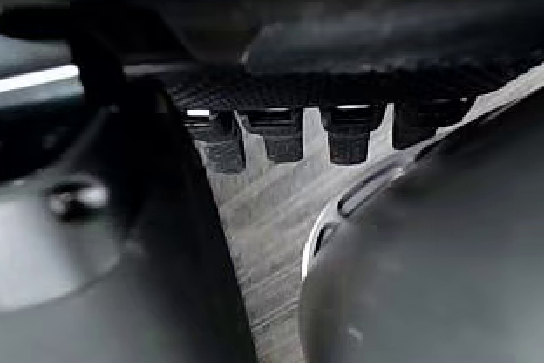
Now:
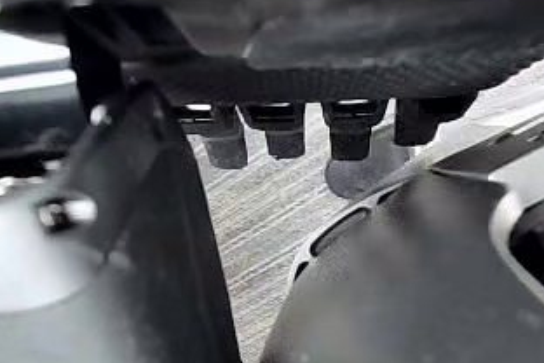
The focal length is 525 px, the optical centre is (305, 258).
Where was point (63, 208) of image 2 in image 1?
moved
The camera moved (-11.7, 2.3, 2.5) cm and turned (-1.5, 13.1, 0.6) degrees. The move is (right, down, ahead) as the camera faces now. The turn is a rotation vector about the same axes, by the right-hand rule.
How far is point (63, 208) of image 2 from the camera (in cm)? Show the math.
Same point in image 1: it moved, so can't triangulate
Depth by eye ≈ 5.0 cm
